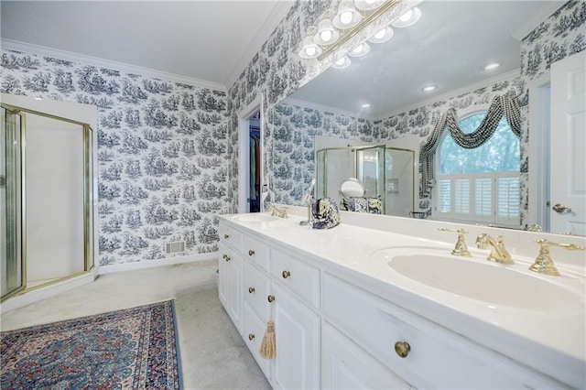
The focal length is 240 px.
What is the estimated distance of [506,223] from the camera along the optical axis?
2.73 ft

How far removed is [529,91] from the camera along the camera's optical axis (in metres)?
0.77

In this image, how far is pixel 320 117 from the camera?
1.70 meters

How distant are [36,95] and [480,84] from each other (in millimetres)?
4037

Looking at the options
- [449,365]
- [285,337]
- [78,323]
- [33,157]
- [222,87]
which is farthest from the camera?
[222,87]

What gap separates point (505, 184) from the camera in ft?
2.74

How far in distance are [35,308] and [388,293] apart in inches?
117

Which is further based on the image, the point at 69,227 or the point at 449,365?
the point at 69,227

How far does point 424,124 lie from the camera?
1064 mm

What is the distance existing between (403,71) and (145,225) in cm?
341

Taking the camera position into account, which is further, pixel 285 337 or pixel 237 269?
pixel 237 269

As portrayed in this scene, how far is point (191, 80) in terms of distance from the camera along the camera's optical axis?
3.46 metres

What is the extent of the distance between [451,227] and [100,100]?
3.85m

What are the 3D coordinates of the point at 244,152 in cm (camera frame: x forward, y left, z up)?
(324, 65, 57)

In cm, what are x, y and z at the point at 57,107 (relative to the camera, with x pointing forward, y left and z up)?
(273, 265, 98)

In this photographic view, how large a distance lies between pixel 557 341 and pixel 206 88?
160 inches

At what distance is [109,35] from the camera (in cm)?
250

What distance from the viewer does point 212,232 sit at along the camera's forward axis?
3676mm

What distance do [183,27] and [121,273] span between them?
289 centimetres

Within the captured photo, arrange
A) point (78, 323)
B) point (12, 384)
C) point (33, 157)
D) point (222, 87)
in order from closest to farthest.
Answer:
1. point (12, 384)
2. point (78, 323)
3. point (33, 157)
4. point (222, 87)

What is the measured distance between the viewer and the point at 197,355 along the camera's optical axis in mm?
1485

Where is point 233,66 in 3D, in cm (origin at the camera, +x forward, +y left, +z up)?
(312, 77, 165)
